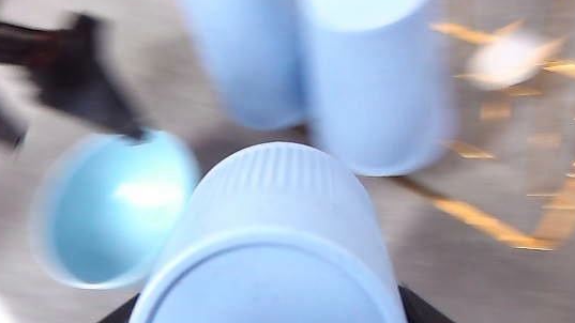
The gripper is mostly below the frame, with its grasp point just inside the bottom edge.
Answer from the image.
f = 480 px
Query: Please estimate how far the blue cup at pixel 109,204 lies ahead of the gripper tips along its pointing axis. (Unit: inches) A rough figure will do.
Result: 10
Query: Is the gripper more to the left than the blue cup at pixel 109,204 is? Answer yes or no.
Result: no
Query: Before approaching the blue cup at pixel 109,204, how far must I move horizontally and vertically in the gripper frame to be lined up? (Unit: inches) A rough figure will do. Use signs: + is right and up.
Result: [-5, -3]
